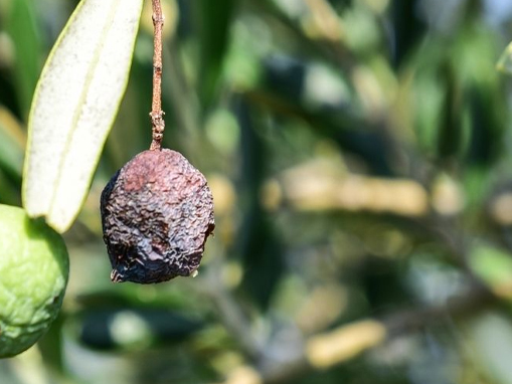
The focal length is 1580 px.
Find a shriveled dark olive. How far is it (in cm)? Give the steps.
Location: (156, 217)
Edges: (143, 282), (169, 150)
Size in the image = √((169 − 143)² + (282 − 150)²) = 135 px
Actual size ≈ 1.7 cm
Depth = focal length × actual size ÷ size in the image = 1580 × 1.7 ÷ 135 = 19.9 cm
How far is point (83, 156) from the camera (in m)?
0.187
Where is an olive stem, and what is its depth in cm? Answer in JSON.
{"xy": [156, 26], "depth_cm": 19.2}
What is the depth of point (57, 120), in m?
0.188
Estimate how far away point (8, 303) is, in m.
0.193
